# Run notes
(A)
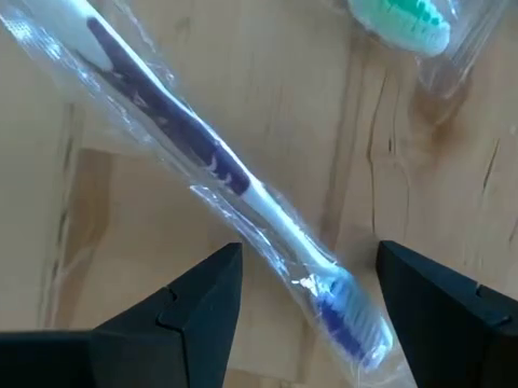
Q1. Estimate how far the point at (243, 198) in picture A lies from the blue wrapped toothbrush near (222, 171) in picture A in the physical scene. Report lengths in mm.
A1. 10 mm

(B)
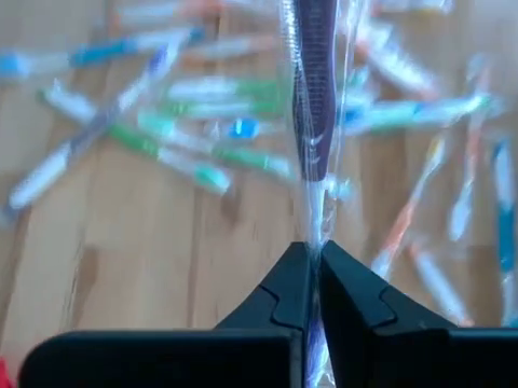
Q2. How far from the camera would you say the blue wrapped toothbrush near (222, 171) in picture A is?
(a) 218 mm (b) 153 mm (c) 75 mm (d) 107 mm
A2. (d) 107 mm

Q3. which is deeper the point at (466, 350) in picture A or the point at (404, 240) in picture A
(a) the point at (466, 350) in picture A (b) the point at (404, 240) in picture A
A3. (b) the point at (404, 240) in picture A

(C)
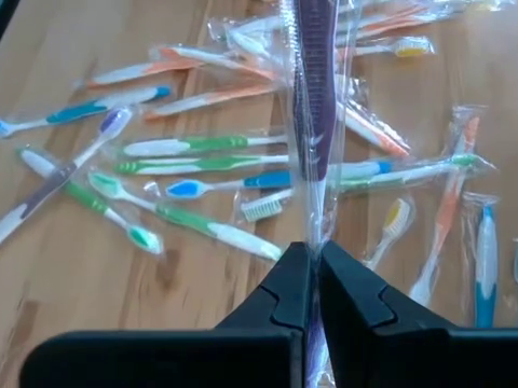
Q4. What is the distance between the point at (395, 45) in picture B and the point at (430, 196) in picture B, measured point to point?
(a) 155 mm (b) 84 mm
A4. (a) 155 mm

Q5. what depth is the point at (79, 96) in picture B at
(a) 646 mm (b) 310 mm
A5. (b) 310 mm

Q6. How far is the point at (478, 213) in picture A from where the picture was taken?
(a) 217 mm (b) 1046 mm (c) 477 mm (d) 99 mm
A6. (d) 99 mm

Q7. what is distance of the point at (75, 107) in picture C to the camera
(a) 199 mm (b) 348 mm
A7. (b) 348 mm

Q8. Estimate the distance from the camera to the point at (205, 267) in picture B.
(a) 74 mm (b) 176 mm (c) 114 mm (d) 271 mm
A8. (d) 271 mm

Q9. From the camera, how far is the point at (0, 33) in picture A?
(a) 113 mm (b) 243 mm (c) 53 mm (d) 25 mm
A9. (a) 113 mm

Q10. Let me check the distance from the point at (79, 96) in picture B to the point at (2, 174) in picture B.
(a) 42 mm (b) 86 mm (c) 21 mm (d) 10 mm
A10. (b) 86 mm

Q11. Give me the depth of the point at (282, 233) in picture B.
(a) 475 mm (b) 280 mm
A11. (b) 280 mm

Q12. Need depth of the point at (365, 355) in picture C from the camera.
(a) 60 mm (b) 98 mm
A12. (a) 60 mm

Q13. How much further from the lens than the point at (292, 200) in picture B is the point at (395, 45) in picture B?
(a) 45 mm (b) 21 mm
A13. (a) 45 mm

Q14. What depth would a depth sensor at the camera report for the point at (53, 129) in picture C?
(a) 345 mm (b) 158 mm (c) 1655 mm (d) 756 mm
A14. (a) 345 mm

